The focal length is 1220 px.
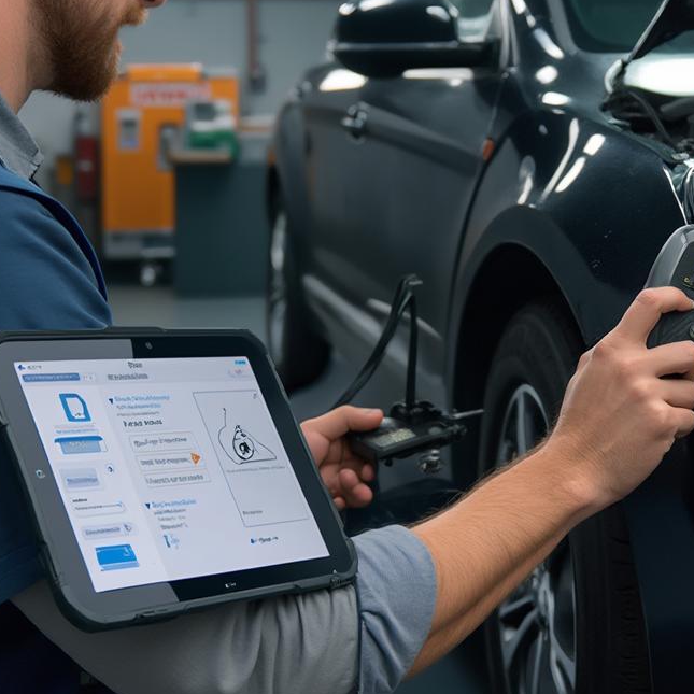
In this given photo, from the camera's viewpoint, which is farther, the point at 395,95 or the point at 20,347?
the point at 395,95

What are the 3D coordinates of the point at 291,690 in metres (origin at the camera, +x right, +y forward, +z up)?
(-0.04, 0.86, -0.24)

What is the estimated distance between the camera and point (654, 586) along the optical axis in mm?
1189

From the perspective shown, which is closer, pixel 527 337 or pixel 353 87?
pixel 527 337

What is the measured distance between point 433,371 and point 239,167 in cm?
523

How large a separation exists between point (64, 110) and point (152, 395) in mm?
10625

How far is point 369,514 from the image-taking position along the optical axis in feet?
4.59

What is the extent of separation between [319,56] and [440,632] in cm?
1122

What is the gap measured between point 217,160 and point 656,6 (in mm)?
5313

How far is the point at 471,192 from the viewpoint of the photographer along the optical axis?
1.91 metres

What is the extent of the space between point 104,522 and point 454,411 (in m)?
1.19

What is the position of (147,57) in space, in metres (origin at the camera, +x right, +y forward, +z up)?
(-1.91, 11.53, 2.77)

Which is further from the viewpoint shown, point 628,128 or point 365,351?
point 365,351

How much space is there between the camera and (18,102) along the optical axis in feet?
3.55

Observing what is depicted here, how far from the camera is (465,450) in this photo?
200cm

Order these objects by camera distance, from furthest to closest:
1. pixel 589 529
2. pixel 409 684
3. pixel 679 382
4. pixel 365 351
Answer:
pixel 365 351
pixel 409 684
pixel 589 529
pixel 679 382

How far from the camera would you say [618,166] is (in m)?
1.40

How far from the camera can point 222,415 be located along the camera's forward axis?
0.91 m

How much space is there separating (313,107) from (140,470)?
8.35 ft

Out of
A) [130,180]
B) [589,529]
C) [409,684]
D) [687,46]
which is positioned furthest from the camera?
[130,180]

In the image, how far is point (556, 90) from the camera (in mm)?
1731

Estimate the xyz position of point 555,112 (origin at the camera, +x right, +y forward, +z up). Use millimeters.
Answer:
(289, 1672, 325)

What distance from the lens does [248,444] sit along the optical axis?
0.91 metres
